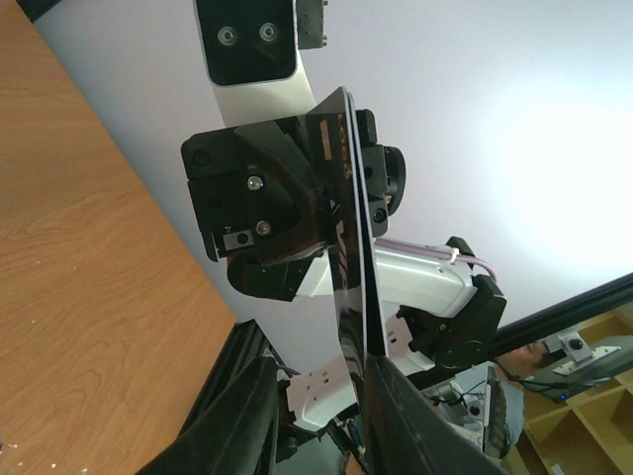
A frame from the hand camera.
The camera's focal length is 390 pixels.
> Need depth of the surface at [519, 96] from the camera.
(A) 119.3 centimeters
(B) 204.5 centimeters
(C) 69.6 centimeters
(C)
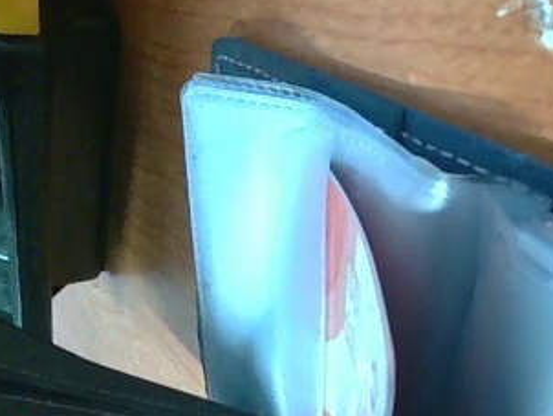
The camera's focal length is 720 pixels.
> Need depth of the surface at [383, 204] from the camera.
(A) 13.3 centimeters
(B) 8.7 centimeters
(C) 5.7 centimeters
(B)
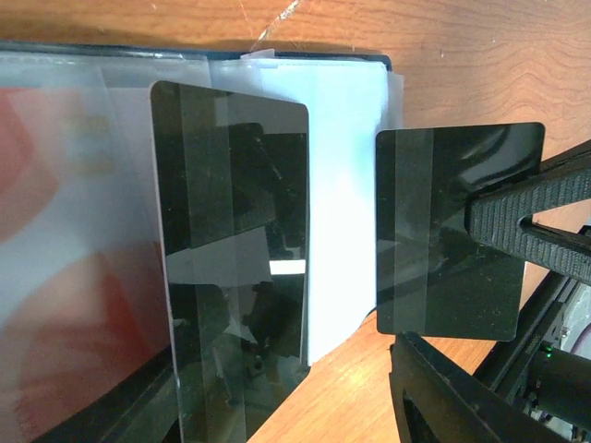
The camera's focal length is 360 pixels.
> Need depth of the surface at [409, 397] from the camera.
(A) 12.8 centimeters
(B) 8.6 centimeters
(B)
